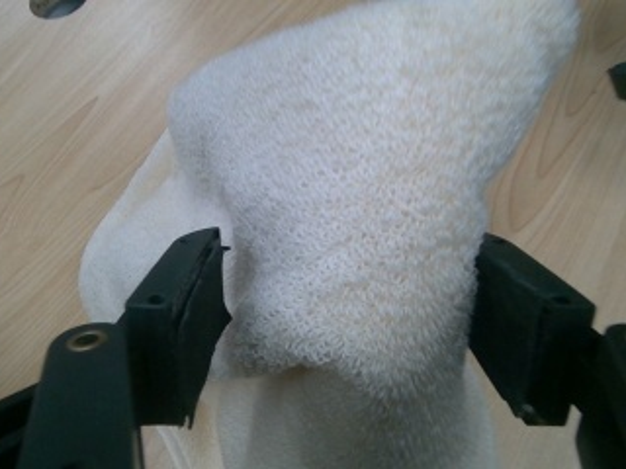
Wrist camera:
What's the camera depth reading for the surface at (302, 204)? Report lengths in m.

0.102 metres.

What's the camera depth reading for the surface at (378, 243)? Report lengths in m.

0.092 metres.

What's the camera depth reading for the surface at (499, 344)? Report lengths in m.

0.086 metres.

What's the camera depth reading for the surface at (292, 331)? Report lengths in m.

0.093 metres.

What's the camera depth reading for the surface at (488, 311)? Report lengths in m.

0.091 metres.

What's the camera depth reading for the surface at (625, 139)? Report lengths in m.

0.257 metres.

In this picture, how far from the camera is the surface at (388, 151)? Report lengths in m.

0.095 metres.

